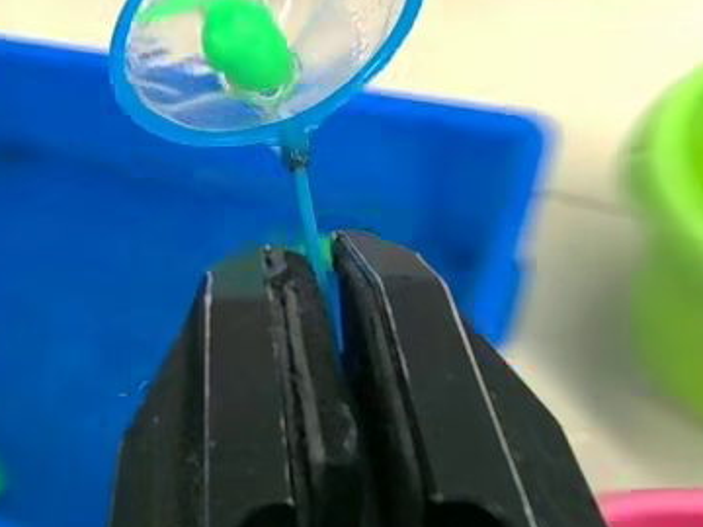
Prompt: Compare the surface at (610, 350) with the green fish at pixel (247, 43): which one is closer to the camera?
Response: the green fish at pixel (247, 43)

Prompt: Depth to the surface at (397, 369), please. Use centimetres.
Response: about 6.7 centimetres

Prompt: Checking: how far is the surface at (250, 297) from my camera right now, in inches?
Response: about 2.9 inches

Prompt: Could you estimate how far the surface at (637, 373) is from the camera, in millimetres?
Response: about 274 millimetres

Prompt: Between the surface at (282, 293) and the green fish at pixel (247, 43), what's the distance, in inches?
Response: about 4.3 inches

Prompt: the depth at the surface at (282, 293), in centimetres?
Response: about 7.6 centimetres

